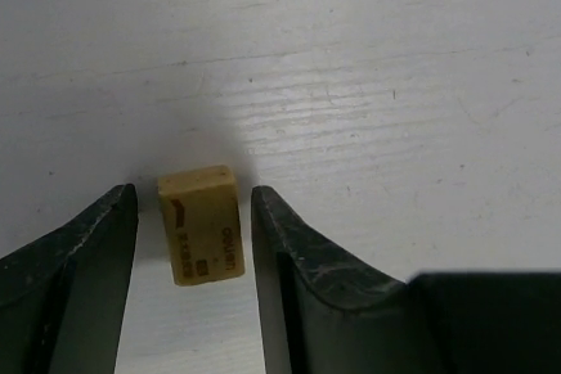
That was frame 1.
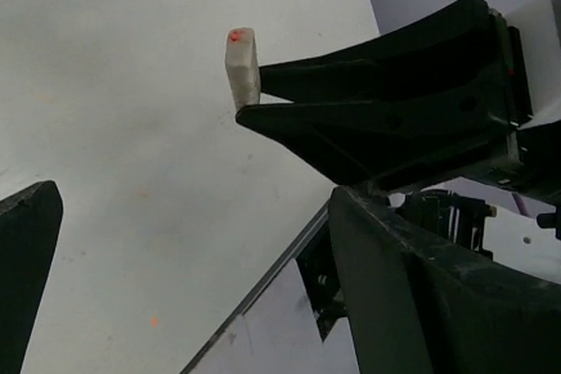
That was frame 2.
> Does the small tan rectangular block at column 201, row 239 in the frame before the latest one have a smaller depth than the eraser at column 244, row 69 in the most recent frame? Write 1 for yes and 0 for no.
1
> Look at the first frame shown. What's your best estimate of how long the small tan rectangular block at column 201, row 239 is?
3 centimetres
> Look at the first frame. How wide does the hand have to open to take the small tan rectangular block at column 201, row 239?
2 centimetres
